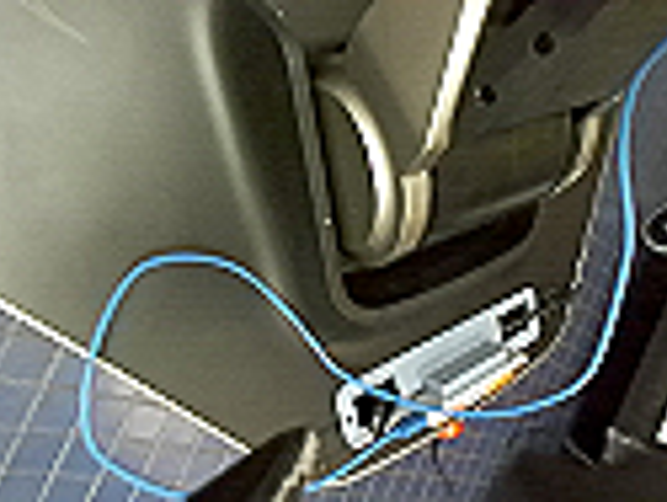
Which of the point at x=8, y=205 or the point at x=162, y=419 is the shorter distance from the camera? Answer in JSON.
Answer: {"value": "point at x=8, y=205"}
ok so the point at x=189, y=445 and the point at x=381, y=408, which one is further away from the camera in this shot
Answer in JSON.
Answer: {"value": "point at x=189, y=445"}
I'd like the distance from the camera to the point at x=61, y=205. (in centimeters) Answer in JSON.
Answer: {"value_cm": 25.2}
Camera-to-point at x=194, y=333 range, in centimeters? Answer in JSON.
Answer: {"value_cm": 29.0}
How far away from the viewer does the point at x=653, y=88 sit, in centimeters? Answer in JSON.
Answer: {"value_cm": 107.7}
